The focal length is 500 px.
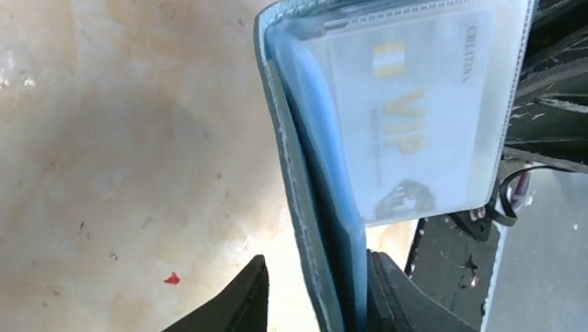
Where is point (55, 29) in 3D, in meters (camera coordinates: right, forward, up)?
(-0.077, 0.169, 0.044)

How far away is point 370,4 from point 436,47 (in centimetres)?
2.3

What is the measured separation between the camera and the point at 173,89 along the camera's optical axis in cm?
20.0

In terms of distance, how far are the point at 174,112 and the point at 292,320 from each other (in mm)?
115

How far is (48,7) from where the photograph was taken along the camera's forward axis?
0.168 m

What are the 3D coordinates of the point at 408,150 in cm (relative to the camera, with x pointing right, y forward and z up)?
(3.7, 15.9, 0.5)

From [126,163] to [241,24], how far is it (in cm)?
8.3

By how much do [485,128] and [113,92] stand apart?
0.417ft

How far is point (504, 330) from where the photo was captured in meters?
0.420

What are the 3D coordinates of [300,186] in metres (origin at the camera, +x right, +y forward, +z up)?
(0.002, 0.116, -0.005)

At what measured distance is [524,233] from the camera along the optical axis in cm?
46.2

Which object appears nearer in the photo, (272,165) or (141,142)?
(141,142)

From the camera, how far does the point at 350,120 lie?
14.5 centimetres

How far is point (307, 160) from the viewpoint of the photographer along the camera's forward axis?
11.9 cm

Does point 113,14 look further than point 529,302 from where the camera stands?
No

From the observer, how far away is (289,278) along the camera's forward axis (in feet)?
0.794

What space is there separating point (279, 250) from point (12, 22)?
139mm

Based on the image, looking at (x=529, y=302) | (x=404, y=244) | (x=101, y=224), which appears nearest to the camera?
(x=101, y=224)

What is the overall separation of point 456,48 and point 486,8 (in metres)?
0.012

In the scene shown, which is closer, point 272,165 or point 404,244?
point 272,165

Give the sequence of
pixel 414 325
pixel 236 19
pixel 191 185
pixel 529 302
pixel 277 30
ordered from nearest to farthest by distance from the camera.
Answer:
pixel 414 325 → pixel 277 30 → pixel 191 185 → pixel 236 19 → pixel 529 302

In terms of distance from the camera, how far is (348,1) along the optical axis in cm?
12.1

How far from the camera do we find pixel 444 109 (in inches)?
5.84
